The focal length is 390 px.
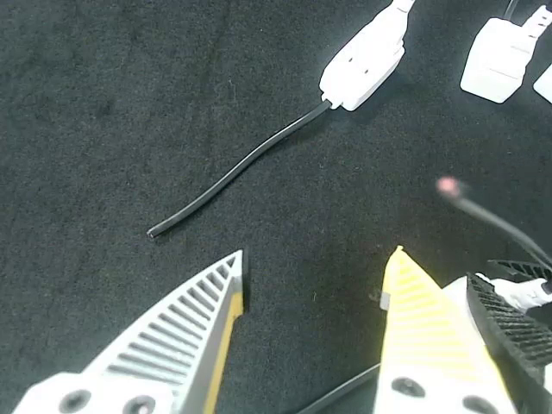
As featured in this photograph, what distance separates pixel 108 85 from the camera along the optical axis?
234 mm

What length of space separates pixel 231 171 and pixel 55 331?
0.121m

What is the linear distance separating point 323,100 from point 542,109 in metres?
0.140

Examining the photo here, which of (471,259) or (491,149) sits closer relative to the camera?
(471,259)

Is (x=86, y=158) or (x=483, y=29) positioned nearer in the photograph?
(x=86, y=158)

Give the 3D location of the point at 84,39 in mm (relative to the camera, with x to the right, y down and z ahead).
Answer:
(-112, -100, 242)

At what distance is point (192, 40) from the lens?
0.808 ft

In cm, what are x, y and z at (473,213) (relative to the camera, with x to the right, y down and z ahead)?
(11.8, 0.6, 22.4)

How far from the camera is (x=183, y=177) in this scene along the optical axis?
0.221 m

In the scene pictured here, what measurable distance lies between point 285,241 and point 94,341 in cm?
10.8

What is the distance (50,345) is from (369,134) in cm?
20.5

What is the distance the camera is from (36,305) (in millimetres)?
198

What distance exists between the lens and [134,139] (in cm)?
22.6

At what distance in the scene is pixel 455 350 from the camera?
0.280 ft

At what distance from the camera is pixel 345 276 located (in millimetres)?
210

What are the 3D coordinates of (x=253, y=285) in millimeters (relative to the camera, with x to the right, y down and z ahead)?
(-7, 44, 206)

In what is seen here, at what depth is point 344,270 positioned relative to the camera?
0.211 metres

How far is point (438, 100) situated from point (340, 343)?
158 millimetres

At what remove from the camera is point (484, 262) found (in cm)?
21.6

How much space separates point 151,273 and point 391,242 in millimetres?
130

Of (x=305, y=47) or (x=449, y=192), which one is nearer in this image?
(x=449, y=192)
